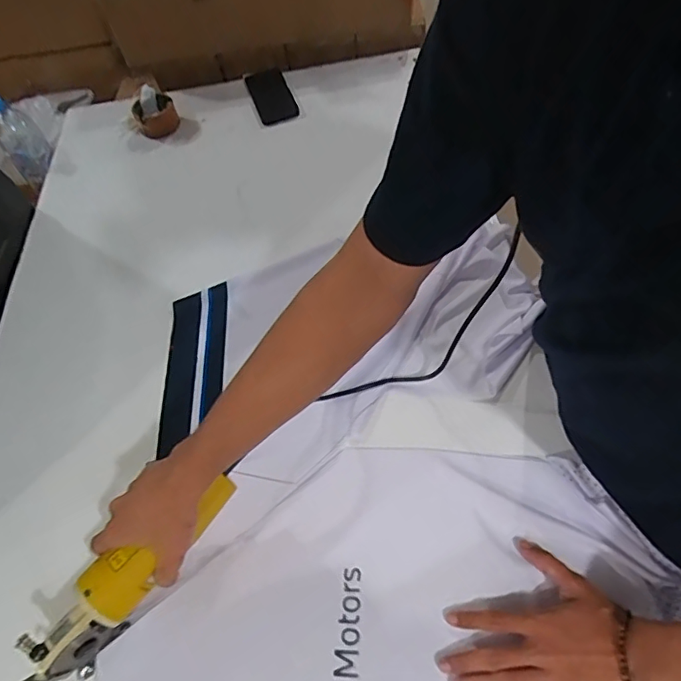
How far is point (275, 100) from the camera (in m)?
1.044
